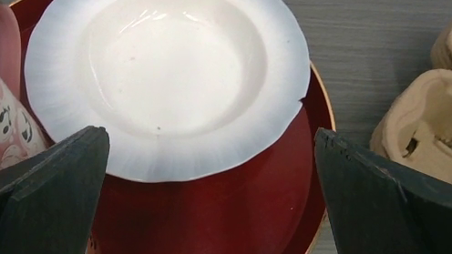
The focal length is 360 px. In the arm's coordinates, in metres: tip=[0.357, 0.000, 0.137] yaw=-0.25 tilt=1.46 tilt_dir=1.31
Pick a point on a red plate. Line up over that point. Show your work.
Red plate: pixel (220, 242)
Spot straight below the gripper: (201, 213)
Error right in the image ≈ 0.013 m
Error up in the image ≈ -0.019 m
Image right, in the arm's axes = (cos(yaw), sin(yaw)) = (cos(-0.25), sin(-0.25)) = (0.969, -0.247)
Image up, in the arm's axes = (-sin(yaw), cos(yaw)) = (0.247, 0.969)
Move = error right × image right + error up × image up = 0.013 × (0.969, -0.247) + (-0.019) × (0.247, 0.969) = (0.008, -0.022) m
New position = tip + move = (0.357, 0.000) + (0.008, -0.022) = (0.365, -0.022) m
Distance to move = √(0.008² + (-0.022)²) = 0.023 m
Lined up to begin with (within 0.02 m)? 0.023 ≥ 0.02, so no
